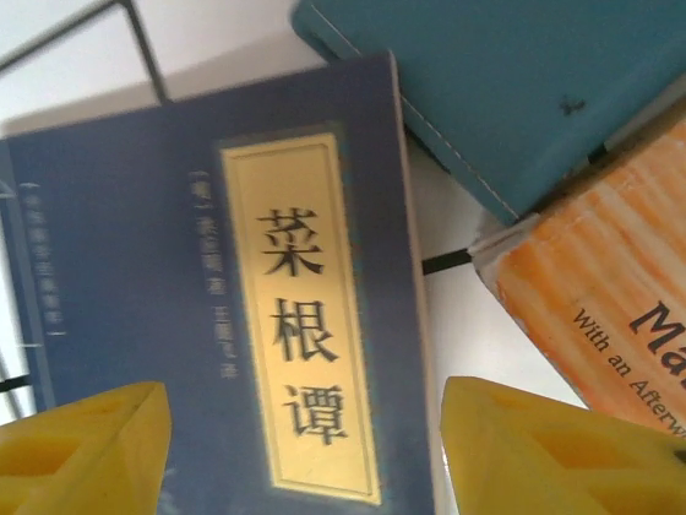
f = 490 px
Relative to the orange book at (600,282), is a leftward gripper move in the camera view a move away from or toward it? Return JSON. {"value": "away from"}
A box must be placed so both the orange book at (600,282) and the blue book at (147,319) are to its left in the image. Which one should it sit just beside, the blue book at (147,319) or the orange book at (600,282)? Return JSON. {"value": "the orange book"}
To centre the blue book at (147,319) in the photo, should the blue book at (147,319) be slid right or left, as seen from the camera? Return JSON. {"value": "right"}
With one ping from a sonar on the camera, would it pick up the echo off the orange book at (600,282) before the one off the blue book at (147,319)? Return JSON. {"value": "yes"}
